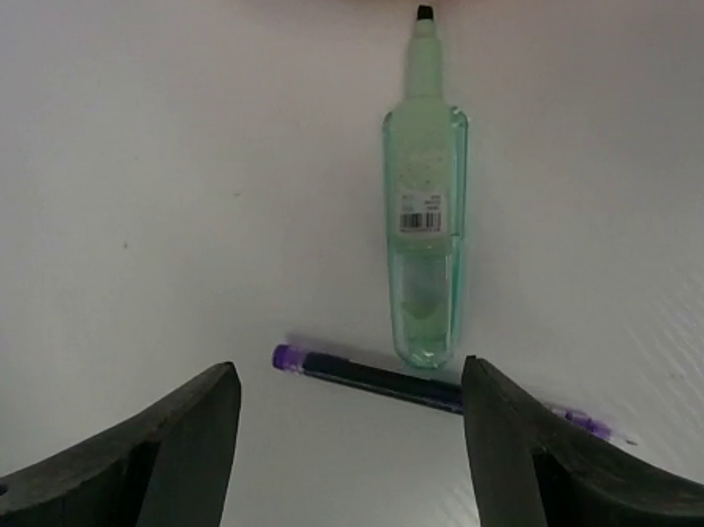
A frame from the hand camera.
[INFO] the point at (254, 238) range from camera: 23 cm
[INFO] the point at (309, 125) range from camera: 22 cm
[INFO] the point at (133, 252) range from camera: 26 cm
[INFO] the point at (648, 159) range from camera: 18 cm
